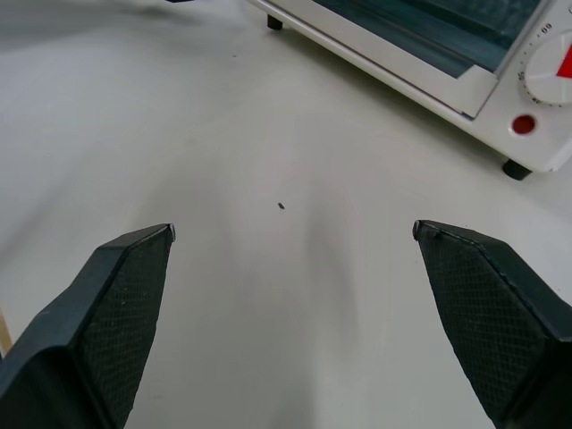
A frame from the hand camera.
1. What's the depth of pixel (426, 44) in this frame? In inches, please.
10.8 inches
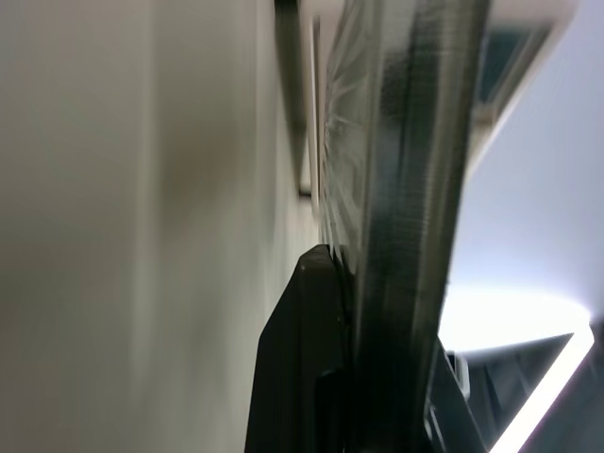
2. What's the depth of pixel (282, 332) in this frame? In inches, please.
2.6 inches
